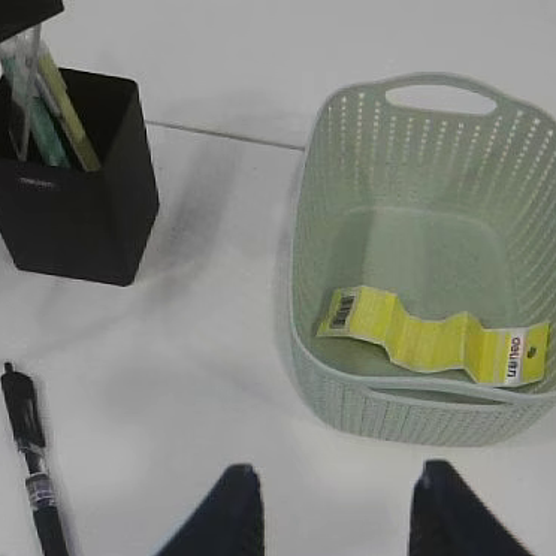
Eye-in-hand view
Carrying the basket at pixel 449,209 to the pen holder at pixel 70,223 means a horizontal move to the left in the frame.
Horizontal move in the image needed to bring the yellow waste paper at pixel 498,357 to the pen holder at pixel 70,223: left.
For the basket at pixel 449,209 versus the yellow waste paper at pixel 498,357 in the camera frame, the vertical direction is up.
